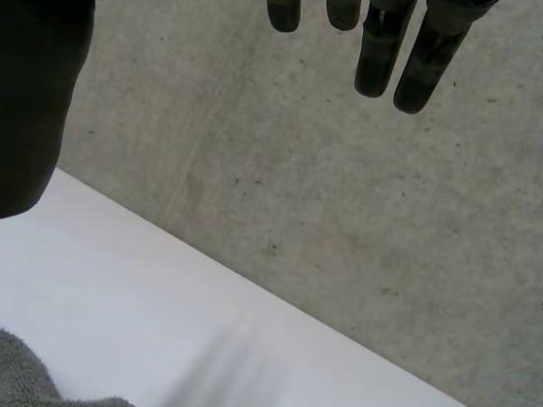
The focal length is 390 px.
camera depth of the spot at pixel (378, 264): 64.8 centimeters
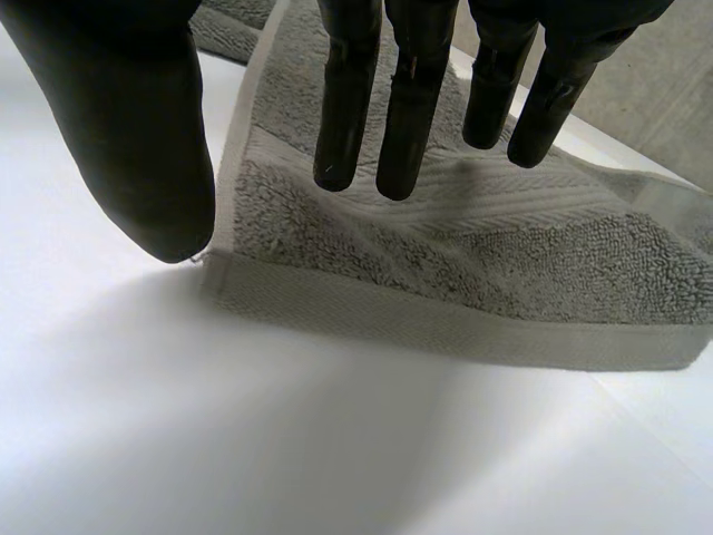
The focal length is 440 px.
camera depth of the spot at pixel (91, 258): 12.8 centimeters
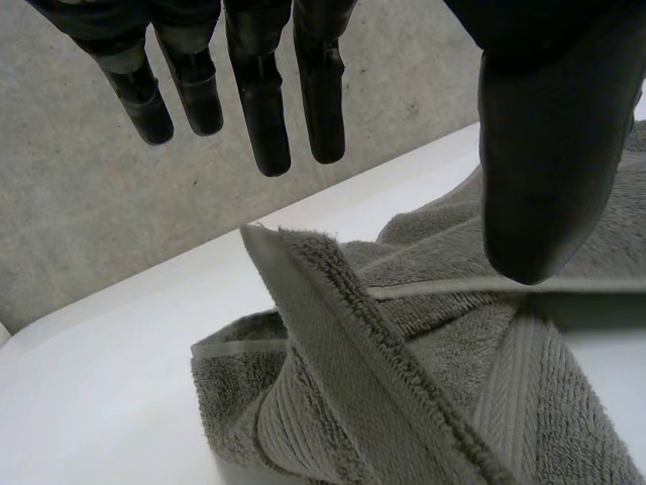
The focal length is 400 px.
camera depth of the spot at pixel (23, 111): 55.9 centimeters
